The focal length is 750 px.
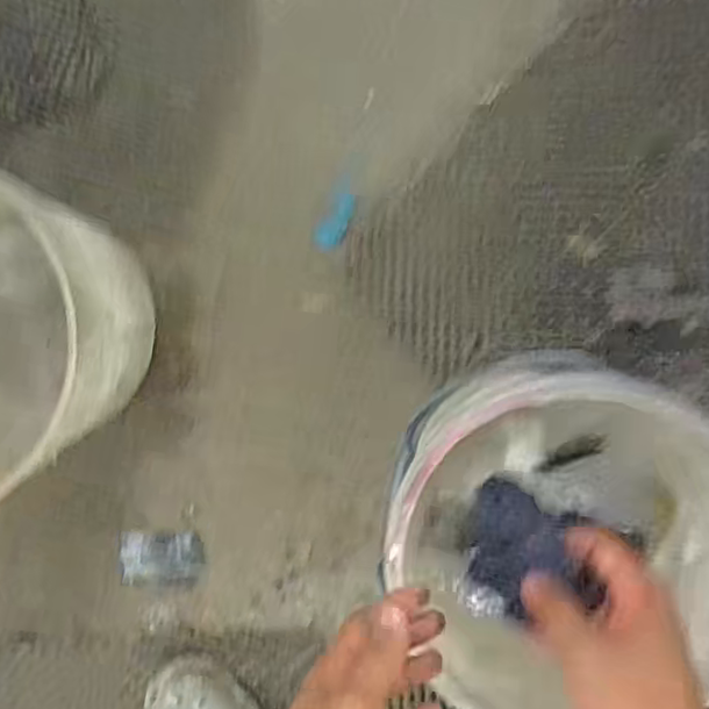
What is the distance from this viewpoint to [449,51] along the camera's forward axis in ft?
2.872

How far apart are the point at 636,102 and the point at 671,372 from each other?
0.311 m

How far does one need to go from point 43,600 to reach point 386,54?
30.65 inches

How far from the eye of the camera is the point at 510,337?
0.885 m

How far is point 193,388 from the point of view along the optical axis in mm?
902

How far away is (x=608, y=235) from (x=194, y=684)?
2.318 ft

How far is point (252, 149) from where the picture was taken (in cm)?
88.0

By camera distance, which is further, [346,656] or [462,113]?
[462,113]

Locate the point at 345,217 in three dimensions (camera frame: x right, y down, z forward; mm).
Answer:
(-10, -159, 879)

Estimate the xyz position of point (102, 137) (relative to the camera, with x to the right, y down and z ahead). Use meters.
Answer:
(-0.300, -0.258, 0.900)

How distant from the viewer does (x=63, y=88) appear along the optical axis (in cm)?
90.0

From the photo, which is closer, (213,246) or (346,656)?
(346,656)

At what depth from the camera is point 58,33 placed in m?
0.894

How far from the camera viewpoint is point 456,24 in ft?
2.878

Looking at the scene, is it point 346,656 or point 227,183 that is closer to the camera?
point 346,656

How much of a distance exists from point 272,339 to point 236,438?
12.6cm

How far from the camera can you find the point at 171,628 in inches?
36.60

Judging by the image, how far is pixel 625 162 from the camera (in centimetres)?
85.8

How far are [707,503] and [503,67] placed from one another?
0.522 metres

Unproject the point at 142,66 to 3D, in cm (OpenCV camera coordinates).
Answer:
(-25.0, -34.0, 89.1)

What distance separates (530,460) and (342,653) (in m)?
0.282
